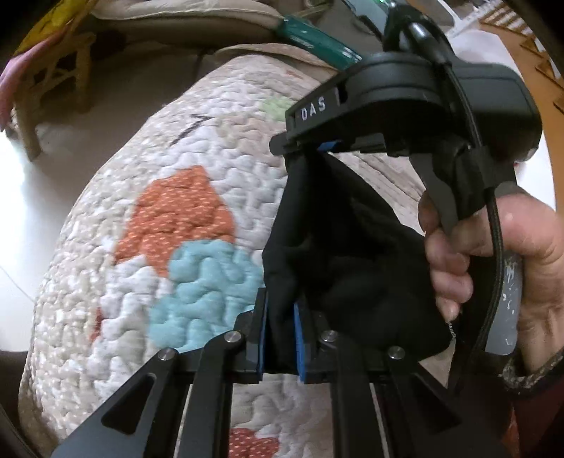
> hey which is further back, the spot at pixel (280, 103) or the quilted bed cover seen at (183, 226)
Use a full sentence.
Given the spot at pixel (280, 103) and the quilted bed cover seen at (183, 226), the farther one from the lens is the spot at pixel (280, 103).
> So how far away from us is the spot at pixel (240, 353) in this picture? No need to be exact. Use a full sentence.
From where the picture was taken, the spot at pixel (240, 353) is about 7 cm away.
> Depth to the spot at pixel (293, 201), please. No need to be exact. Use a full sentence.
The spot at pixel (293, 201) sits 14 cm from the camera.
> Calculate the distance from the spot at pixel (280, 103) to the quilted bed cover seen at (183, 226). No need to be exact. Use a full sentence.
The actual distance between the spot at pixel (280, 103) and the quilted bed cover seen at (183, 226) is close to 24 cm.
> What's the distance to the spot at pixel (192, 313) from the camera position? No need to be exact. Use a full sentence.
Along the camera's viewing axis, the spot at pixel (192, 313) is 12 cm out.
> What's the depth of the spot at pixel (253, 165) in this frame? No need to be exact. Use a full sentence.
The depth at the spot at pixel (253, 165) is 20 cm.
